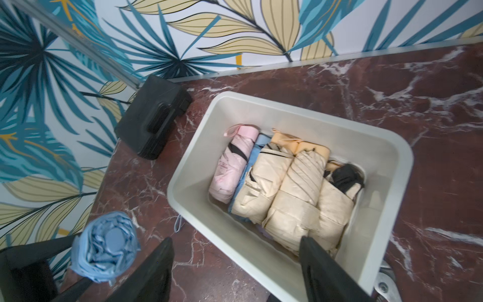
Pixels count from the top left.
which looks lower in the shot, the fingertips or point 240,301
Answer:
point 240,301
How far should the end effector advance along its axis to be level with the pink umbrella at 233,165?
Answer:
23 centimetres
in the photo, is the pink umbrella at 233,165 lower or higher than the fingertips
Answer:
higher
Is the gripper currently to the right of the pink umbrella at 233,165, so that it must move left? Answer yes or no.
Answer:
yes
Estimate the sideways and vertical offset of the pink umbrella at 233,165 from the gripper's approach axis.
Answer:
left: 1 centimetre, down: 9 centimetres
